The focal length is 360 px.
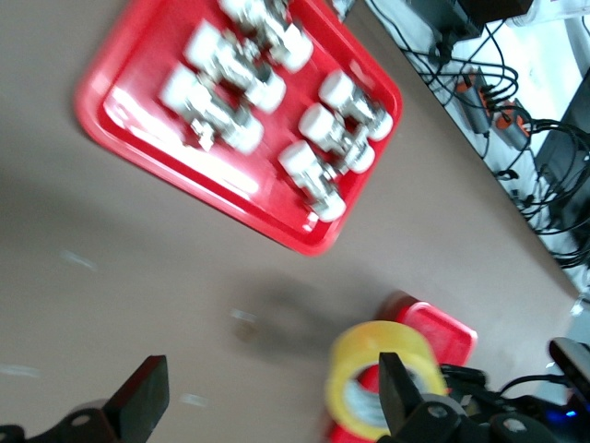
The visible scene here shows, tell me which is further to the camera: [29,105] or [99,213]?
[99,213]

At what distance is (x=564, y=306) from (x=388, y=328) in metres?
0.990

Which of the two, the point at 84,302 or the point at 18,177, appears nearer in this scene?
the point at 18,177

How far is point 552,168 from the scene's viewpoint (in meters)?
0.787

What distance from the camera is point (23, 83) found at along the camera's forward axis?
314 millimetres

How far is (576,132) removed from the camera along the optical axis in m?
0.774

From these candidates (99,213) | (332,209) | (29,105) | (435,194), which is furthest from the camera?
(435,194)

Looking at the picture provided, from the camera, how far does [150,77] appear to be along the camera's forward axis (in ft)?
1.190

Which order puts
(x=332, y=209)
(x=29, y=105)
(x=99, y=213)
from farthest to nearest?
(x=332, y=209)
(x=99, y=213)
(x=29, y=105)

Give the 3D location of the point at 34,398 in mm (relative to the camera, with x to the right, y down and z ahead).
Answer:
(-285, 187, 384)

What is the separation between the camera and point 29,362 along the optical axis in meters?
0.373

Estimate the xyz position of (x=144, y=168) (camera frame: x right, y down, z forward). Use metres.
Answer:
(-0.158, -0.059, 0.367)

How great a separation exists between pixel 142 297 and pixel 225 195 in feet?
0.505

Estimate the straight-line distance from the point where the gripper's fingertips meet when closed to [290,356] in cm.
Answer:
41.6

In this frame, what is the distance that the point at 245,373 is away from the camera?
20.44 inches

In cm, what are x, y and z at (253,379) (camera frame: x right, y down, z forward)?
(-6.7, 22.9, 52.8)

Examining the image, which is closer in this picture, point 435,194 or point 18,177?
point 18,177

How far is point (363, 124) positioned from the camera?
46.6 cm

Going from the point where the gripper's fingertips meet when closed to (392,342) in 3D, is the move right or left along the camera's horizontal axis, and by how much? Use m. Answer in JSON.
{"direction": "right", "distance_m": 0.104}

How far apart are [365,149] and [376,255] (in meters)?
0.197

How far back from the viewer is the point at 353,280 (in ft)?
1.909

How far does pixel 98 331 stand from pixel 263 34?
37.5 cm

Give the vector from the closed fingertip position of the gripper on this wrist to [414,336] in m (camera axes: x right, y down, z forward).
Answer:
(0.132, 0.054, 0.208)

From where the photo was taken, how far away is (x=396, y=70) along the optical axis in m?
0.521

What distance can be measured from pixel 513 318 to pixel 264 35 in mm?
910

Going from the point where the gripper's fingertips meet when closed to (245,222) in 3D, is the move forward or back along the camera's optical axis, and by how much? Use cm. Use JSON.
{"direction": "forward", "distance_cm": 27.1}

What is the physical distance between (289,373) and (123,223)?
0.343m
